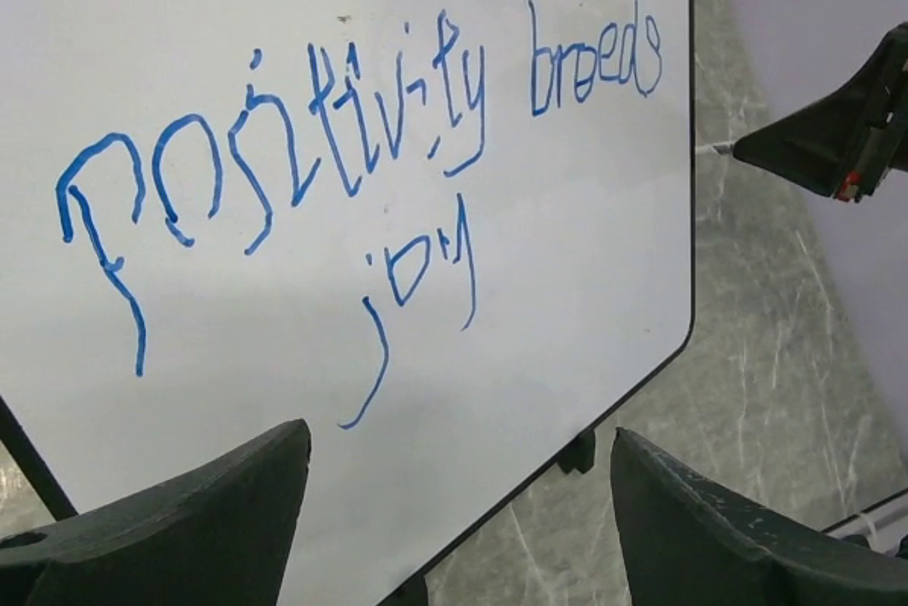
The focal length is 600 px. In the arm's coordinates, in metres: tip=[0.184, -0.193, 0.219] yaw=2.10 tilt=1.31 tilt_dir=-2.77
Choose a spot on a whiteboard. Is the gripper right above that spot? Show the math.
Whiteboard: pixel (392, 224)
Going straight down, the gripper lands at: (268, 524)
Gap right in the picture: about 0.005 m
Gap up in the picture: about 0.112 m
Picture right, in the arm's axes = (cos(yaw), sin(yaw)) = (cos(2.10), sin(2.10)) = (-0.505, 0.863)
Picture up, in the arm's axes = (-sin(yaw), cos(yaw)) = (-0.863, -0.505)
Move = gap right * picture right + gap up * picture up = 0.005 * (-0.505, 0.863) + 0.112 * (-0.863, -0.505) = (-0.099, -0.052) m
New position = tip + move = (0.184, -0.193) + (-0.099, -0.052) = (0.085, -0.245) m
Distance to move = sqrt((-0.099)^2 + (-0.052)^2) = 0.112 m
Lined up (within 0.02 m)? 0.112 >= 0.02, so no
